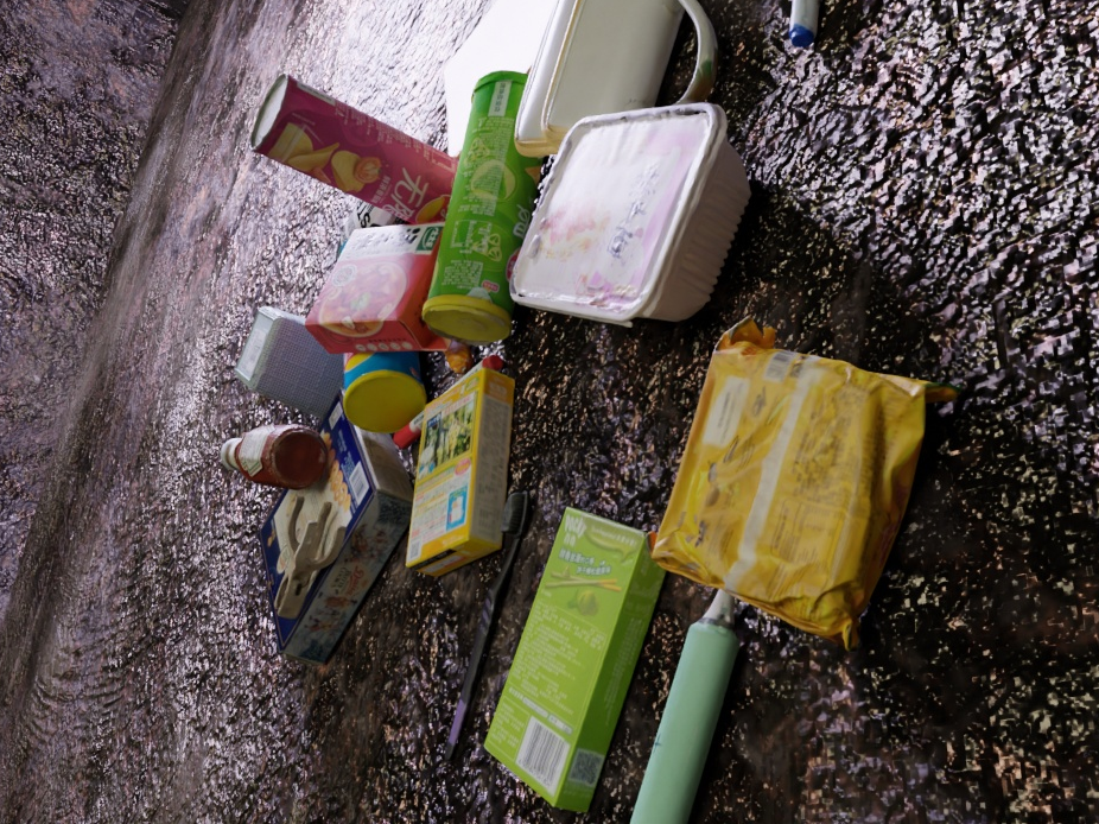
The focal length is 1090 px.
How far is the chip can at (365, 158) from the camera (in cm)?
92.5
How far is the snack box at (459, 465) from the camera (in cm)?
81.4
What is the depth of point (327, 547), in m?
0.95
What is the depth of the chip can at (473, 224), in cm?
87.2
